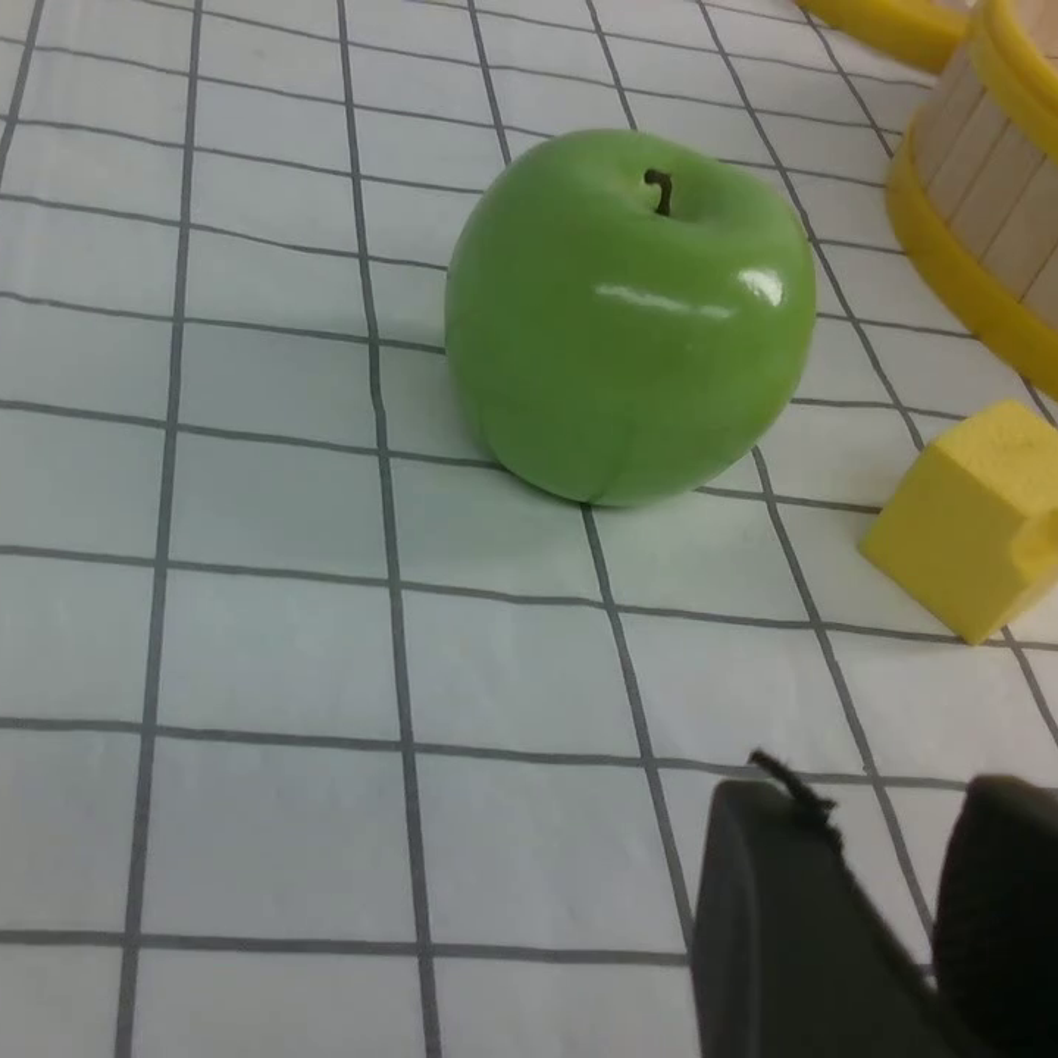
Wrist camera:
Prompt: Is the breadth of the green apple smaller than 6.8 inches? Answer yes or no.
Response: yes

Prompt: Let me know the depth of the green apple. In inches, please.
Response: approximately 10.0 inches

